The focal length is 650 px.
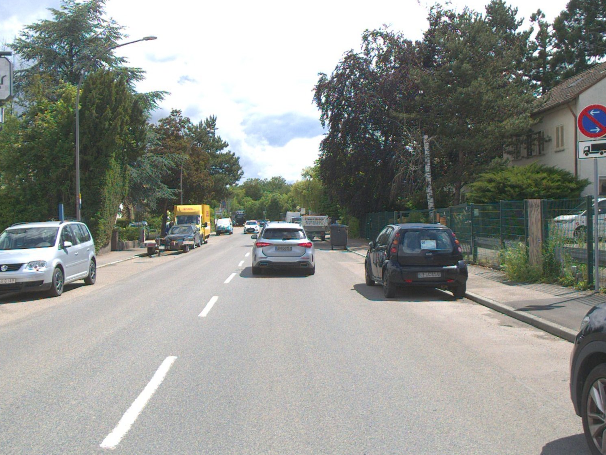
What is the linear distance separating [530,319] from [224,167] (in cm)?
6619

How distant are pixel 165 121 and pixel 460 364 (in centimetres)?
6182

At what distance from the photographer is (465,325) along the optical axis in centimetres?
971

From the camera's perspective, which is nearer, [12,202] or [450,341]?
[450,341]

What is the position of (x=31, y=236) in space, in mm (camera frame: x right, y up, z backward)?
(-6703, -211, -16045)

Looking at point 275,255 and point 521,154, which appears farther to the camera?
point 521,154

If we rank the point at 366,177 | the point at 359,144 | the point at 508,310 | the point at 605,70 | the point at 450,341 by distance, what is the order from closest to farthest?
the point at 450,341
the point at 508,310
the point at 605,70
the point at 359,144
the point at 366,177

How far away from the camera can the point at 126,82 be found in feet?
106

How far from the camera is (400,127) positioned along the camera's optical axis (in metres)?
41.9

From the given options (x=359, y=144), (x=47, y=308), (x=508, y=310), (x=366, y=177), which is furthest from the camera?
(x=366, y=177)

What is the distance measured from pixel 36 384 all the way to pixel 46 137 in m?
26.9

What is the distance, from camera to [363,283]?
52.8 feet

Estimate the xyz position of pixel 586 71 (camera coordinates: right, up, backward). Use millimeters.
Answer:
(17657, 9256, -40883)

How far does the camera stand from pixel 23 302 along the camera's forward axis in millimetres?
13615

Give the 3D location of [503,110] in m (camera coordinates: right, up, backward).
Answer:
(11.84, 6.59, -38.66)

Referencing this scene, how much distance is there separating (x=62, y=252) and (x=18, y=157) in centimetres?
1792

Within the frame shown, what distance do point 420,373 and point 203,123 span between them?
69.6 m

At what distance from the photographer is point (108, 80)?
32068 millimetres

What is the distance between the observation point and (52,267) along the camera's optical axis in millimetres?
14104

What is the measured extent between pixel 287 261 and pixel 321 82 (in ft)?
88.2

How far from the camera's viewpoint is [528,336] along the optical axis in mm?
9003

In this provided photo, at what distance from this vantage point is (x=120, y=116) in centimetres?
3134
